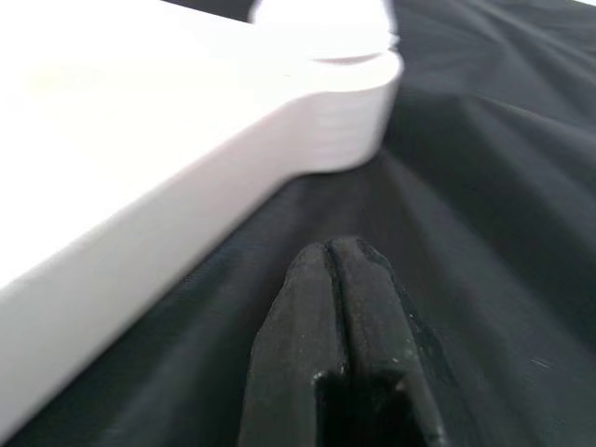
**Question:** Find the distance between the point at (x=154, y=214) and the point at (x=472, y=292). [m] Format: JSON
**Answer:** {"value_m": 0.093}

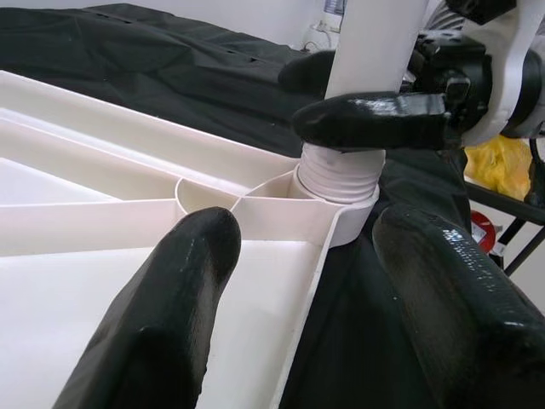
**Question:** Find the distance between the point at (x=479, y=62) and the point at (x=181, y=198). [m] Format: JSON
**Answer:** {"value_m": 0.176}

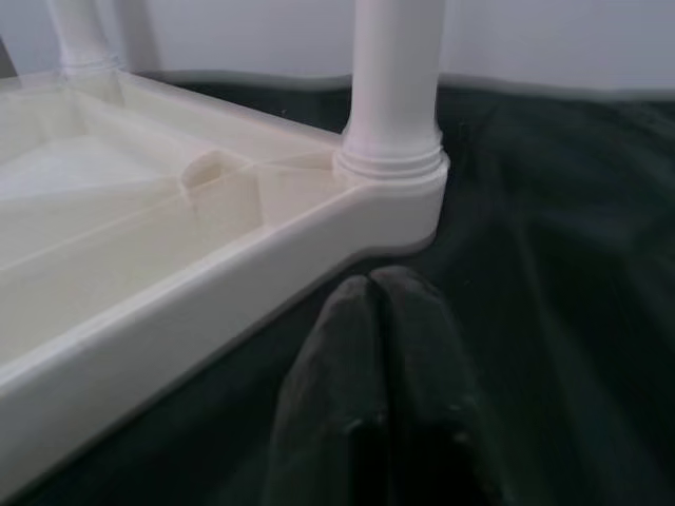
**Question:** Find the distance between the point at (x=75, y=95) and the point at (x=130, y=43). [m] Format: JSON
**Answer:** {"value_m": 0.115}

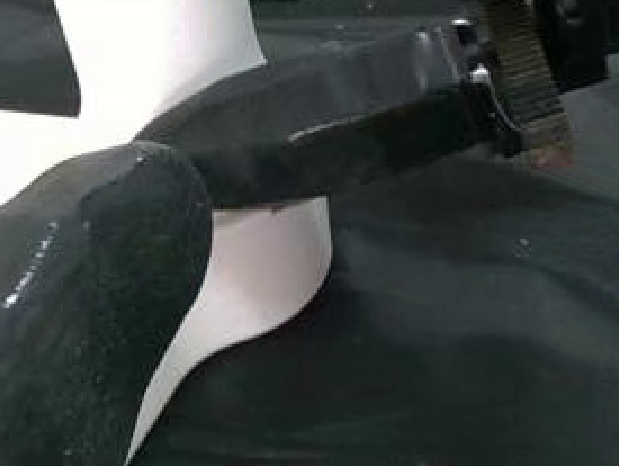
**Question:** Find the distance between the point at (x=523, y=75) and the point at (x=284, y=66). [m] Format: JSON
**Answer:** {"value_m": 0.041}

